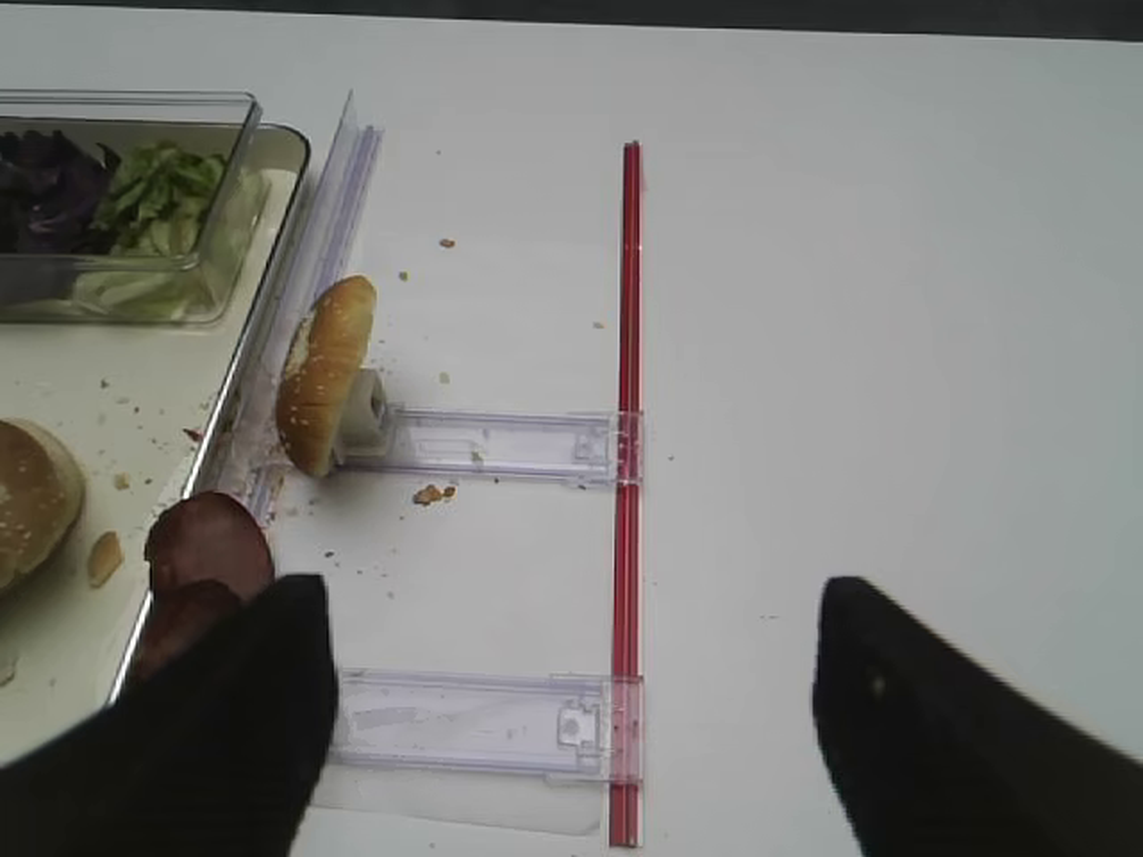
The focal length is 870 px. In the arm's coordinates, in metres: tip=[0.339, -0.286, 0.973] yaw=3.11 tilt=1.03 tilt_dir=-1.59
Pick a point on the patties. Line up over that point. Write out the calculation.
Patties: at (206, 543)
Where the gripper would land: below the image
Error right in the image: about -0.143 m
Error up in the image: about 0.114 m
Image right, in the arm's axes = (cos(yaw), sin(yaw)) = (cos(3.11), sin(3.11)) = (-1.000, 0.032)
Image up, in the arm's axes = (-sin(yaw), cos(yaw)) = (-0.032, -1.000)
Move = error right * image right + error up * image up = -0.143 * (-1.000, 0.032) + 0.114 * (-0.032, -1.000) = (0.139, -0.119) m
New position = tip + move = (0.339, -0.286) + (0.139, -0.119) = (0.478, -0.405) m
Length of the move = sqrt(0.139^2 + (-0.119)^2) = 0.183 m
Lined up already (within 0.02 m)? 0.183 >= 0.02, so no
